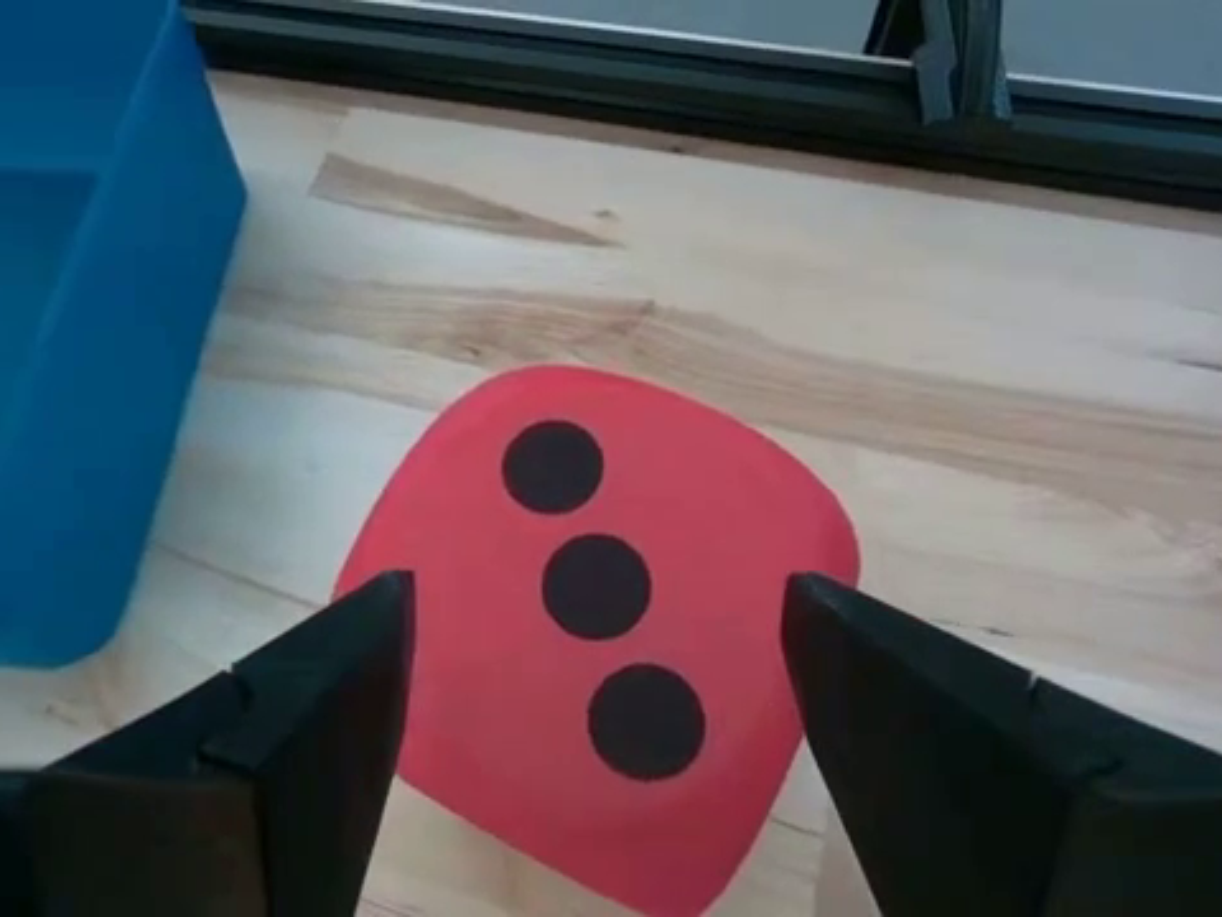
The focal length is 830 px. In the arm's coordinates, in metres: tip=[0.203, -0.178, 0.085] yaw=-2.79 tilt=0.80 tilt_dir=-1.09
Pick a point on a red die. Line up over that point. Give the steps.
Red die: at (599, 520)
Going straight down, the gripper lands at: (609, 639)
Error right in the image ≈ 0.000 m
Error up in the image ≈ 0.019 m
Image right, in the arm's axes = (cos(yaw), sin(yaw)) = (cos(-2.79), sin(-2.79)) = (-0.939, -0.344)
Image up, in the arm's axes = (-sin(yaw), cos(yaw)) = (0.344, -0.939)
Move = error right × image right + error up × image up = 0.000 × (-0.939, -0.344) + 0.019 × (0.344, -0.939) = (0.007, -0.018) m
New position = tip + move = (0.203, -0.178) + (0.007, -0.018) = (0.210, -0.196) m
Length of the move = √(0.007² + (-0.018)²) = 0.019 m
Lined up before moving (within 0.02 m)? 0.019 < 0.02, so yes
